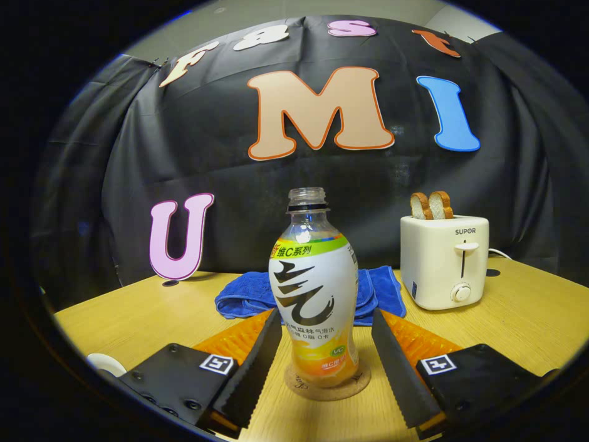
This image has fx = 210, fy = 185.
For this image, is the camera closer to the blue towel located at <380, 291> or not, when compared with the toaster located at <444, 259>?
no
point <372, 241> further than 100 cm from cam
no
